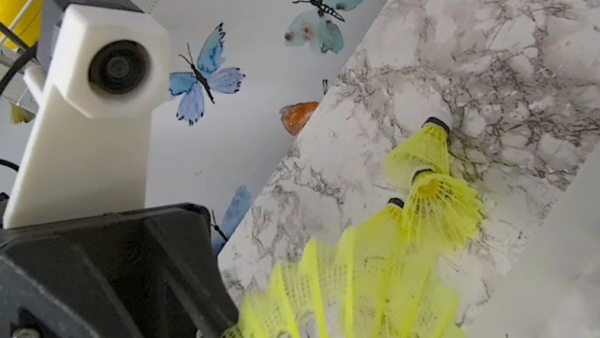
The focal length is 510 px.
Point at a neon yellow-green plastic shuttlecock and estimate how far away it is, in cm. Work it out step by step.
Position in the image: (421, 154)
Edges: (395, 184), (447, 138)
Span in the image = sqrt((447 - 395)**2 + (184 - 138)**2) = 69 px
Real span ~ 6.0 cm
Distance = focal length * real span / span in the image = 510 * 6.0 / 69 = 44.3 cm
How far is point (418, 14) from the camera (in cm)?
63.2
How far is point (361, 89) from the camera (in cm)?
64.3
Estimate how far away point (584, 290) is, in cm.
32.3
